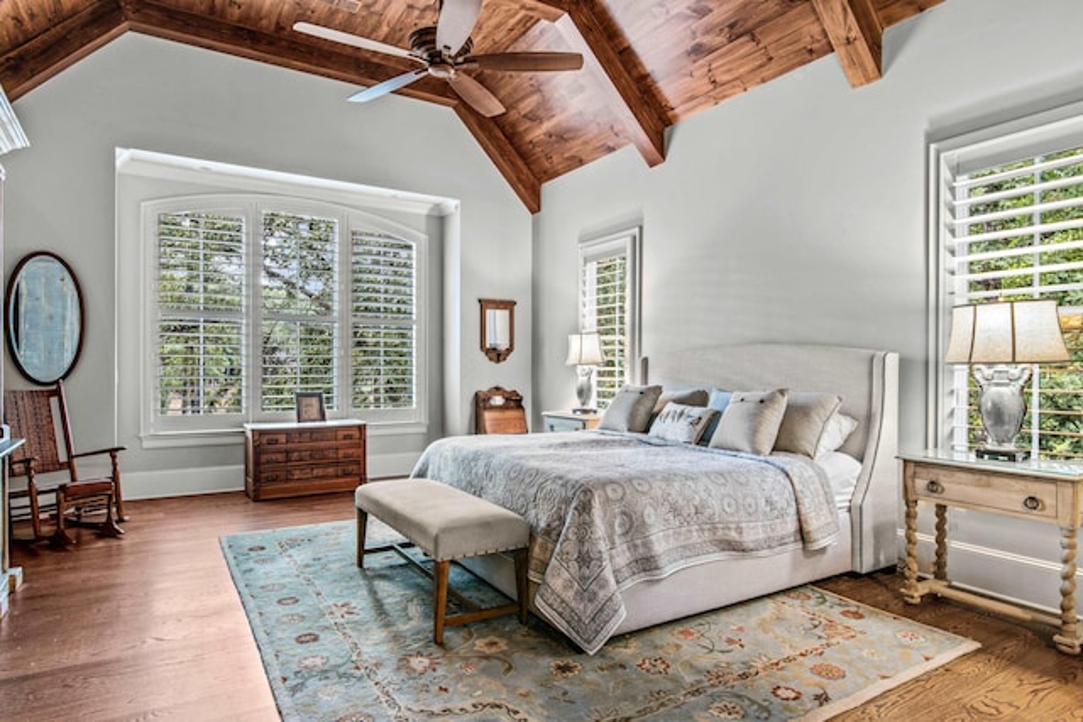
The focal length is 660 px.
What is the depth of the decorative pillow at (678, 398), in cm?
449.6
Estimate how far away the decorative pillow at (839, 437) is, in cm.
370.7
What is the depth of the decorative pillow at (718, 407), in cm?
423.0
